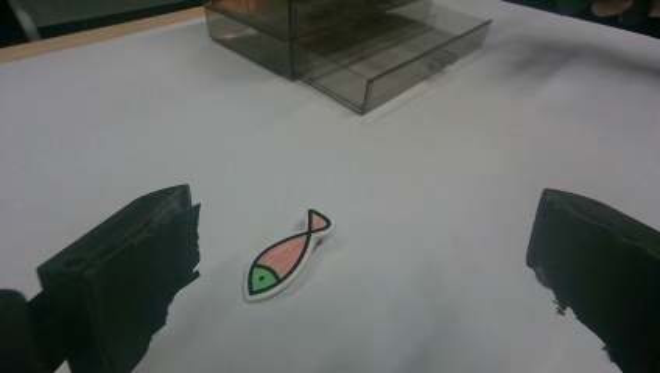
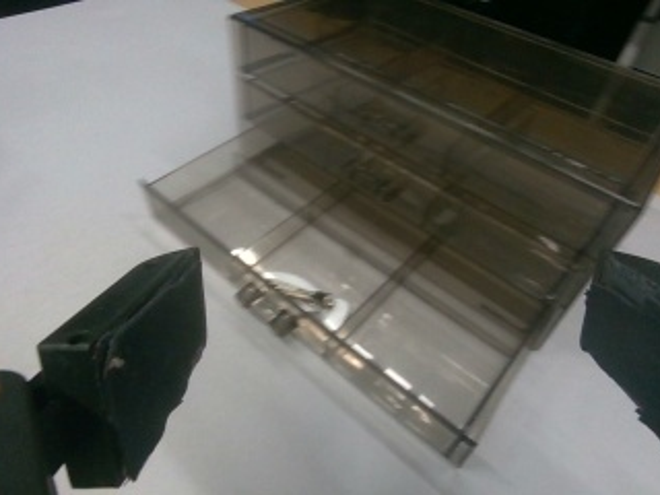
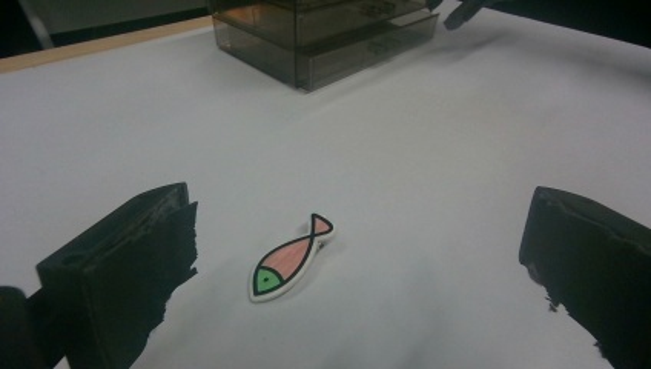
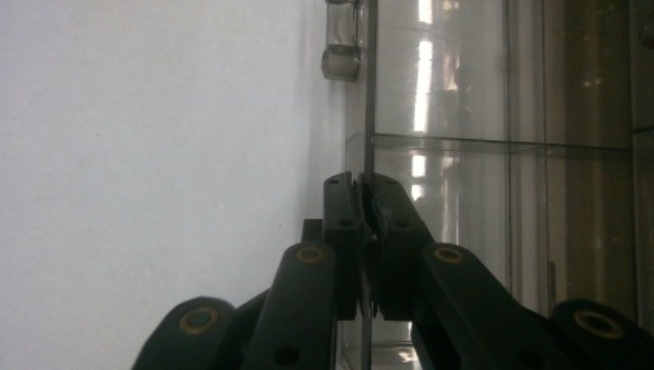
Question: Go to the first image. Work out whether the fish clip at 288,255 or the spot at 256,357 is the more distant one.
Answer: It's the fish clip at 288,255.

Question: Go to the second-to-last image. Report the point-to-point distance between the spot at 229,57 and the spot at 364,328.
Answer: Looks like 31.5 centimetres.

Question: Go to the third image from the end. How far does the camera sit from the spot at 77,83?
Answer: Approximately 39.6 centimetres.

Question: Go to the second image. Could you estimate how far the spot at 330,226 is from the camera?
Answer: 29.0 centimetres.

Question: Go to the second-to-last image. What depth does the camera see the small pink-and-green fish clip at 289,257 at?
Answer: 17.1 centimetres from the camera.

